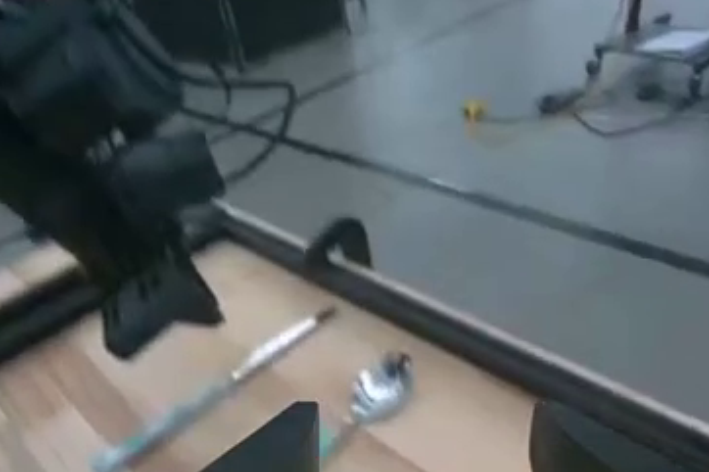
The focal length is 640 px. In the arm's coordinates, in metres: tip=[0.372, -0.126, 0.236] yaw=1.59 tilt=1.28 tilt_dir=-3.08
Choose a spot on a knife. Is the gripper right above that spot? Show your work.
Knife: pixel (216, 394)
Spot straight below the gripper: below the image
Error right in the image ≈ -0.161 m
Error up in the image ≈ 0.281 m
Image right, in the arm's axes = (cos(yaw), sin(yaw)) = (cos(1.59), sin(1.59)) = (-0.019, 1.000)
Image up, in the arm's axes = (-sin(yaw), cos(yaw)) = (-1.000, -0.019)
Move = error right × image right + error up × image up = -0.161 × (-0.019, 1.000) + 0.281 × (-1.000, -0.019) = (-0.278, -0.166) m
New position = tip + move = (0.372, -0.126) + (-0.278, -0.166) = (0.094, -0.292) m
Distance to move = √((-0.278)² + (-0.166)²) = 0.324 m
Lined up (within 0.02 m)? 0.324 ≥ 0.02, so no
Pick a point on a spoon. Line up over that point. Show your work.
Spoon: pixel (373, 384)
Spot straight below the gripper: below the image
Error right in the image ≈ -0.036 m
Error up in the image ≈ 0.260 m
Image right, in the arm's axes = (cos(yaw), sin(yaw)) = (cos(1.59), sin(1.59)) = (-0.019, 1.000)
Image up, in the arm's axes = (-sin(yaw), cos(yaw)) = (-1.000, -0.019)
Move = error right × image right + error up × image up = -0.036 × (-0.019, 1.000) + 0.260 × (-1.000, -0.019) = (-0.259, -0.041) m
New position = tip + move = (0.372, -0.126) + (-0.259, -0.041) = (0.113, -0.167) m
Distance to move = √((-0.259)² + (-0.041)²) = 0.262 m
Lined up to begin with (within 0.02 m)? 0.262 ≥ 0.02, so no
